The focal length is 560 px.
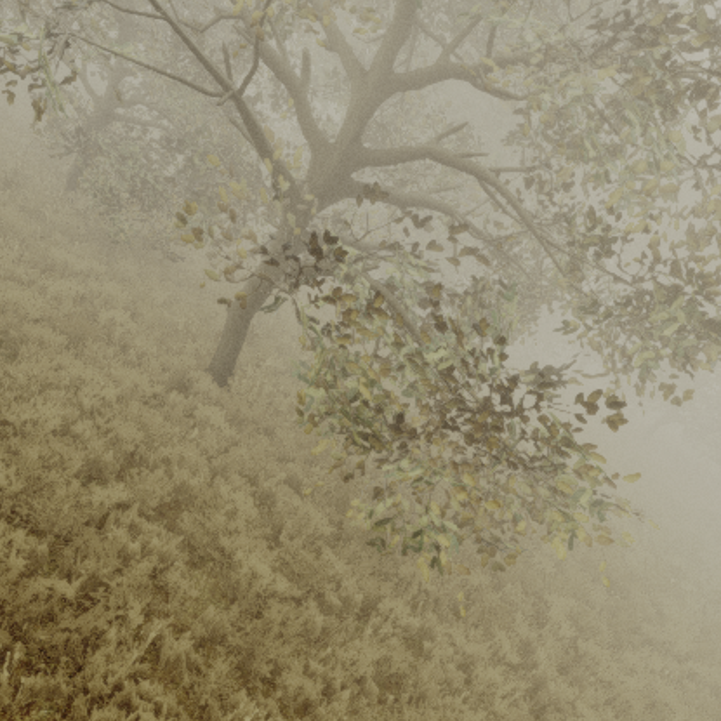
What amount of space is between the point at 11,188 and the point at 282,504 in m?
10.3

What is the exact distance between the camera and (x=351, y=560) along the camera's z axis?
684cm

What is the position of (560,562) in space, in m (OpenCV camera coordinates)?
(3.94, 3.99, 10.40)

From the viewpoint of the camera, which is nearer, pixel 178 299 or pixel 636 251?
pixel 178 299

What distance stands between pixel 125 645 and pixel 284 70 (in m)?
7.15

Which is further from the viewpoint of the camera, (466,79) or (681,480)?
(681,480)

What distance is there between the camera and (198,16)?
16112 millimetres

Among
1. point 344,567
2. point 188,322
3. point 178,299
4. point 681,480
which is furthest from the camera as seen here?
point 681,480

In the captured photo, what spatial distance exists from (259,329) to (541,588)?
8703 millimetres

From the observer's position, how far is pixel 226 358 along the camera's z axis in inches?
380

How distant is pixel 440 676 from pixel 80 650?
3600 mm

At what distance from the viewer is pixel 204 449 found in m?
7.74

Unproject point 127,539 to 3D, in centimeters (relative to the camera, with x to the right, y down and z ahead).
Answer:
(-223, 174, 524)

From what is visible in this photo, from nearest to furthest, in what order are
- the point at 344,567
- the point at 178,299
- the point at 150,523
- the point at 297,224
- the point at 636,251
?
the point at 150,523 → the point at 344,567 → the point at 297,224 → the point at 178,299 → the point at 636,251

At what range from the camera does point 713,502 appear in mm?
22928

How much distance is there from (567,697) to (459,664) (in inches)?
58.3

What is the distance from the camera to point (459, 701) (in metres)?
5.27

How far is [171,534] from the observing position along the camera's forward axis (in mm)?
5909

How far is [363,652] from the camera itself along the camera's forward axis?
525 cm

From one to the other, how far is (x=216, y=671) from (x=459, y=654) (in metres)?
3.17

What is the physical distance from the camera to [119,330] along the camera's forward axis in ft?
30.5

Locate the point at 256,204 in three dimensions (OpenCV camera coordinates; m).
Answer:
(-2.37, -3.49, 13.46)

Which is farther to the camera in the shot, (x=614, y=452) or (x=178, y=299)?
(x=614, y=452)
